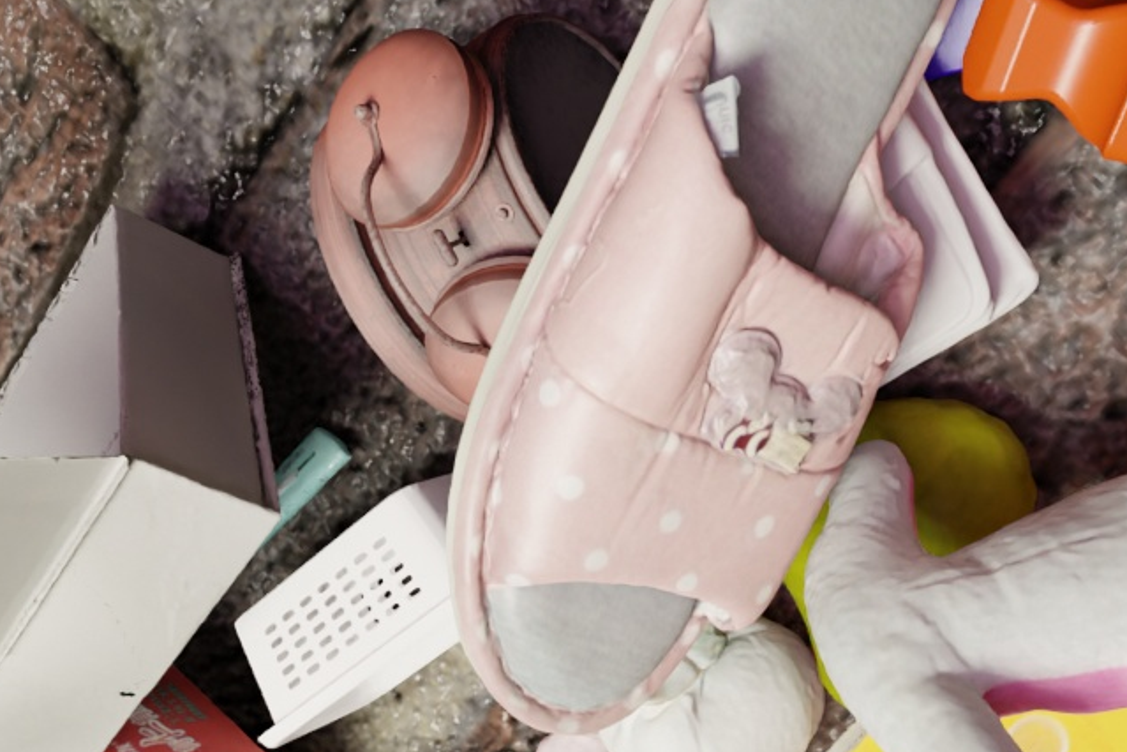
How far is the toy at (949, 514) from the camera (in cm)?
53.0
